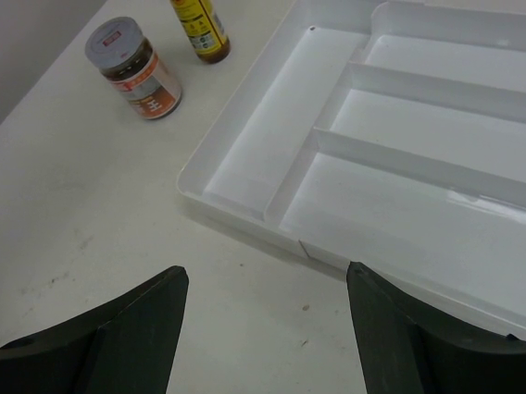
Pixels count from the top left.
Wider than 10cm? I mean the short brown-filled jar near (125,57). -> no
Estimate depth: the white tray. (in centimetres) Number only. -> 33.2
